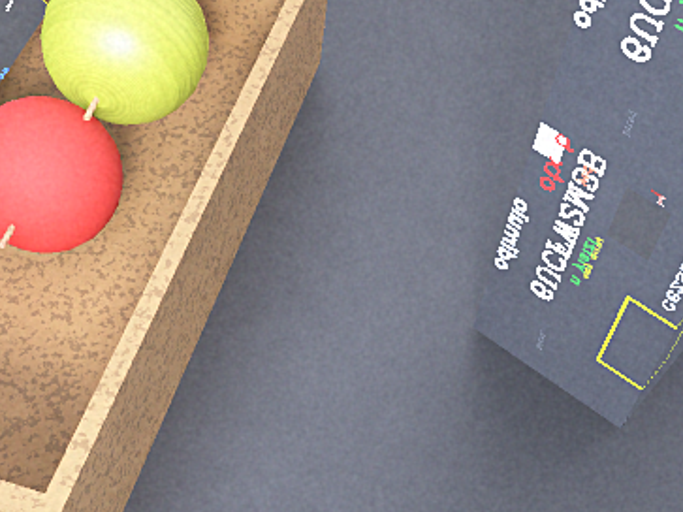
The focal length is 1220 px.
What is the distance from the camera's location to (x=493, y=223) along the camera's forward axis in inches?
21.47

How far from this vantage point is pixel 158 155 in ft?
1.792

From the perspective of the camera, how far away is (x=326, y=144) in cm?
56.5

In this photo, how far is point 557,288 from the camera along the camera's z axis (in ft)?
1.503

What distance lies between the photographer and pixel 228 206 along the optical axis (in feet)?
1.559

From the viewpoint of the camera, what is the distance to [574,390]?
487mm

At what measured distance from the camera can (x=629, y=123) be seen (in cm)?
39.0
